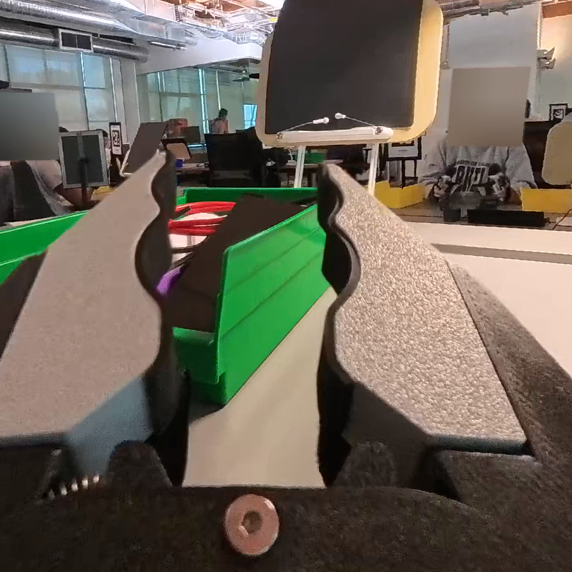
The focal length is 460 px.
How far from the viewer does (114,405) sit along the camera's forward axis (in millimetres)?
69

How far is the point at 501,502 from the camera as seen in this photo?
6.5 centimetres

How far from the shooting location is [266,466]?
25.4cm

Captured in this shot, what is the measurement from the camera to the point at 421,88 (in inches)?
27.17

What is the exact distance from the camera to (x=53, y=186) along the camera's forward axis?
8.026ft

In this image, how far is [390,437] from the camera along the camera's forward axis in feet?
0.240

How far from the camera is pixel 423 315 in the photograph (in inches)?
3.42

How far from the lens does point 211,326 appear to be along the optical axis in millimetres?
331
